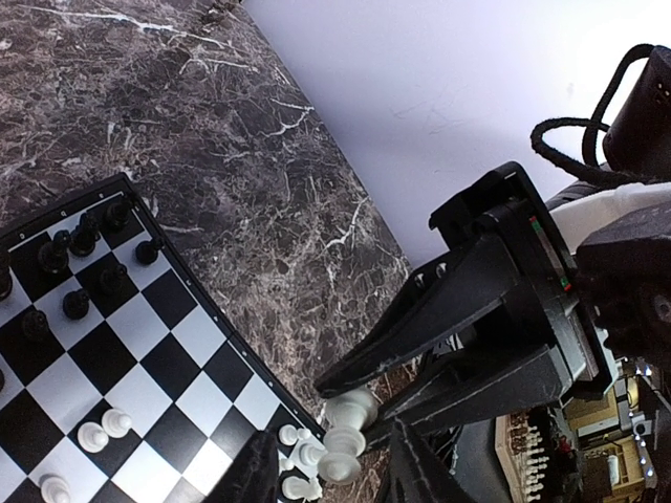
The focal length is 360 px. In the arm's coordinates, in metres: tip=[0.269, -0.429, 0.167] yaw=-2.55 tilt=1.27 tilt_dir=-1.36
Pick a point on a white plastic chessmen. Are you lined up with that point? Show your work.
White plastic chessmen: at (91, 437)
Going straight down, the gripper lands at: (144, 451)
Error right in the image ≈ -0.034 m
Error up in the image ≈ -0.002 m
Image right, in the arm's axes = (cos(yaw), sin(yaw)) = (cos(-2.55), sin(-2.55)) = (-0.830, -0.558)
Image up, in the arm's axes = (-sin(yaw), cos(yaw)) = (0.558, -0.830)
Move = error right * image right + error up * image up = -0.034 * (-0.830, -0.558) + (-0.002) * (0.558, -0.830) = (0.027, 0.021) m
New position = tip + move = (0.269, -0.429) + (0.027, 0.021) = (0.296, -0.408) m
Distance to move = sqrt(0.027^2 + 0.021^2) = 0.034 m
Lined up (within 0.02 m)? 0.034 >= 0.02, so no
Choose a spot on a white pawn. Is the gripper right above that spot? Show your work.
White pawn: at (55, 489)
Going straight down, the gripper lands at: (144, 451)
Error right in the image ≈ -0.048 m
Error up in the image ≈ -0.034 m
Image right, in the arm's axes = (cos(yaw), sin(yaw)) = (cos(-2.55), sin(-2.55)) = (-0.830, -0.558)
Image up, in the arm's axes = (-sin(yaw), cos(yaw)) = (0.558, -0.830)
Move = error right * image right + error up * image up = -0.048 * (-0.830, -0.558) + (-0.034) * (0.558, -0.830) = (0.021, 0.055) m
New position = tip + move = (0.269, -0.429) + (0.021, 0.055) = (0.290, -0.374) m
Distance to move = sqrt(0.021^2 + 0.055^2) = 0.059 m
Lined up (within 0.02 m)? 0.059 >= 0.02, so no
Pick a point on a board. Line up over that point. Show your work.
Board: at (154, 353)
Going straight down, the gripper lands at: (144, 451)
Error right in the image ≈ -0.006 m, after correcting for the viewing angle (in raw pixels, the point is right of the landing spot)
Error up in the image ≈ 0.059 m
Image right, in the arm's axes = (cos(yaw), sin(yaw)) = (cos(-2.55), sin(-2.55)) = (-0.830, -0.558)
Image up, in the arm's axes = (-sin(yaw), cos(yaw)) = (0.558, -0.830)
Move = error right * image right + error up * image up = -0.006 * (-0.830, -0.558) + 0.059 * (0.558, -0.830) = (0.038, -0.046) m
New position = tip + move = (0.269, -0.429) + (0.038, -0.046) = (0.307, -0.475) m
Distance to move = sqrt(0.038^2 + (-0.046)^2) = 0.060 m
Lined up already (within 0.02 m)? 0.060 >= 0.02, so no
